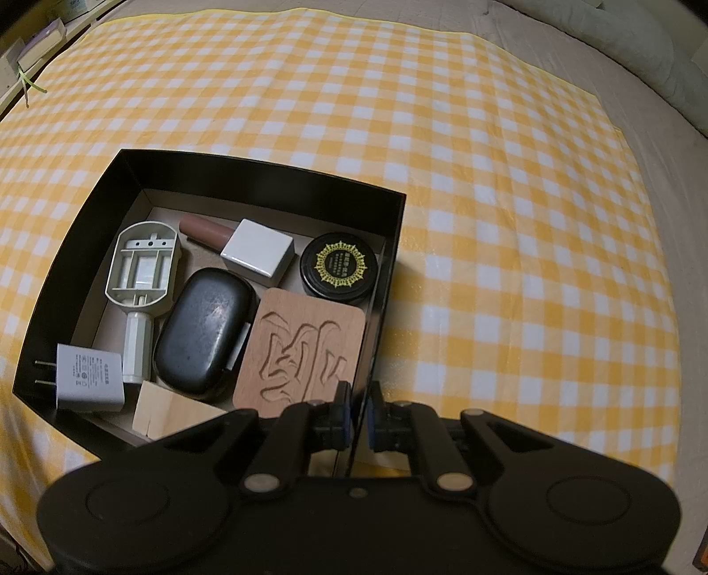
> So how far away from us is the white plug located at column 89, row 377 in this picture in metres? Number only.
0.144
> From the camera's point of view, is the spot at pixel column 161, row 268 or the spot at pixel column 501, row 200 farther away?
spot at pixel column 501, row 200
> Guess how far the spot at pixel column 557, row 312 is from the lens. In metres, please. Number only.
0.233
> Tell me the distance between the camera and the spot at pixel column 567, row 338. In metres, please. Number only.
0.227
